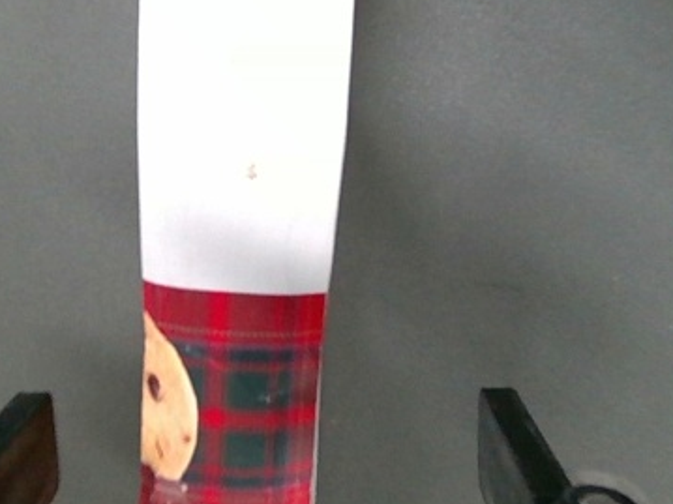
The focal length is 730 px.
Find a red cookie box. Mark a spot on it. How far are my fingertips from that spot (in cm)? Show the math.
Where the fingertips would meet: pixel (260, 392), depth ≈ 16.3 cm
Red cookie box: pixel (252, 75), depth ≈ 13.4 cm
Forward = object depth − fingertip depth = 13.4 − 16.3 = -2.9 cm
Right of the fingertips ≈ 0.1 cm
Down from the fingertips ≈ -6.8 cm
Distance = √(forward² + right² + down²) = √((-2.9)² + 0.1² + (-6.8)²) = 7.4 cm
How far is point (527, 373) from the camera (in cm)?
23.1
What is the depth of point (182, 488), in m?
0.147
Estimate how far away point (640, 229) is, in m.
0.221
